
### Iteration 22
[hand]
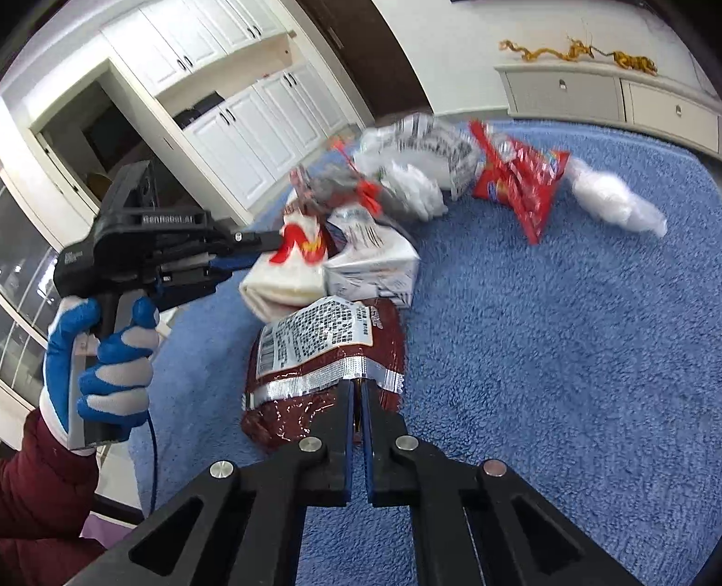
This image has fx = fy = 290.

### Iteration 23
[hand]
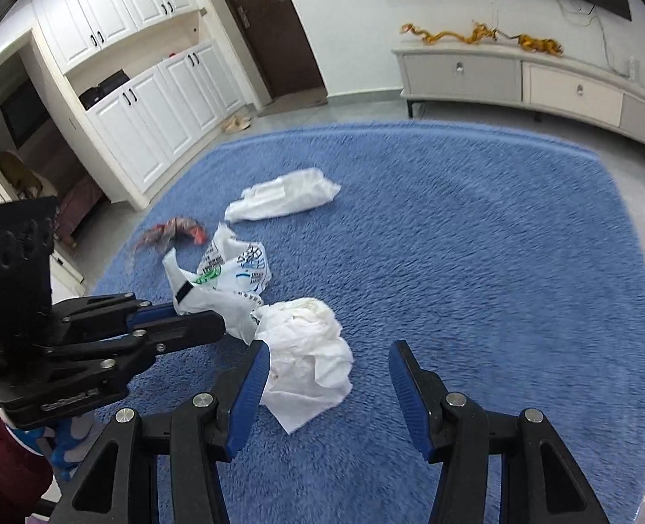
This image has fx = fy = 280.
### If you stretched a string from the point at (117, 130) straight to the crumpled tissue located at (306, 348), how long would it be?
85.5 inches

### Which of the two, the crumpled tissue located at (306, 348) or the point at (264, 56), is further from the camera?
the point at (264, 56)

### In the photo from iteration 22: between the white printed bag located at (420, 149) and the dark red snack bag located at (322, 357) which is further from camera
the white printed bag

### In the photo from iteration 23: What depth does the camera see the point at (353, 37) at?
49.3 inches

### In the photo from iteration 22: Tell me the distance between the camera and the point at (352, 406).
3.9 inches

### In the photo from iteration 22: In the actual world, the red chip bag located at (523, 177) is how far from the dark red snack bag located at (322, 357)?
6.6 inches

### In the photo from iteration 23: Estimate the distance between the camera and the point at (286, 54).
78.5 inches

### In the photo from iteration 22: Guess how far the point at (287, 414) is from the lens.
5.0 inches

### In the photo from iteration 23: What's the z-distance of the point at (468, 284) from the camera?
5.6 inches

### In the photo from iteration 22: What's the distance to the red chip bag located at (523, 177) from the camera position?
6.1 inches

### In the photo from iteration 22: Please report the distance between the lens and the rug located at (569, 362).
4.1 inches

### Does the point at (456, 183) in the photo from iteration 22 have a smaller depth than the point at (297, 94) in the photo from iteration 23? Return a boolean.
true

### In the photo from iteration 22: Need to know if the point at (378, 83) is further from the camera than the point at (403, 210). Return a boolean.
true

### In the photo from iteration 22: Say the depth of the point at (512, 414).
4.1 inches

